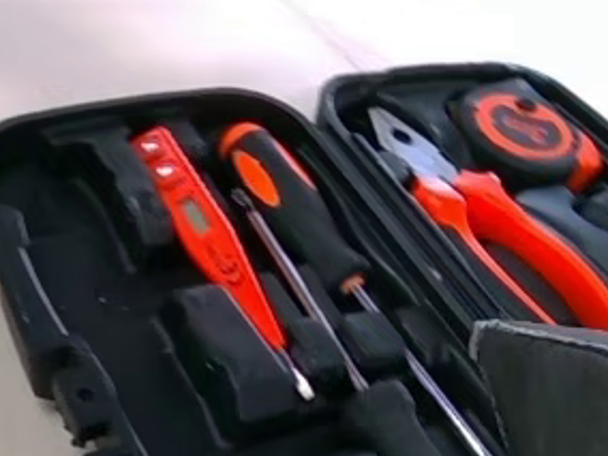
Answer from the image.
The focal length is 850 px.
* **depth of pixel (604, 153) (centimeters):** 40.6
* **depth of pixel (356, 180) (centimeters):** 32.8
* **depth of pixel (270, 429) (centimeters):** 24.9
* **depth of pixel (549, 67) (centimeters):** 49.6
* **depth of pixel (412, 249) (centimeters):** 30.6
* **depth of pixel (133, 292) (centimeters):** 27.8
